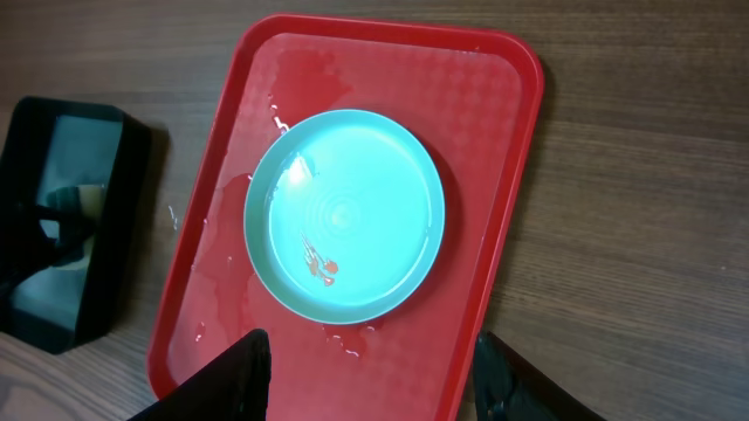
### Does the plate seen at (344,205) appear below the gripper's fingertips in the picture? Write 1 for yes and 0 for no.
0.

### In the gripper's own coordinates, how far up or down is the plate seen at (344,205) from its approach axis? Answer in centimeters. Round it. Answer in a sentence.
The gripper should go 7cm down.

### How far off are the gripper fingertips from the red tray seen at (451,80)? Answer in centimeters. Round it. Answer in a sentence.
That's about 28cm.

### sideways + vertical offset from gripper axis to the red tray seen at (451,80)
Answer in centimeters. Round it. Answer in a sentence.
Shift 7cm to the right and 4cm up.

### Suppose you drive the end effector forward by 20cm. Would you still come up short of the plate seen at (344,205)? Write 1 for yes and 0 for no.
1

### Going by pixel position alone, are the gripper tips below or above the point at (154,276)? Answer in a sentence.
The gripper tips appear below the point at (154,276) in the shot.

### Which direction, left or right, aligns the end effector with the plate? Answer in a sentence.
I'm going with left.

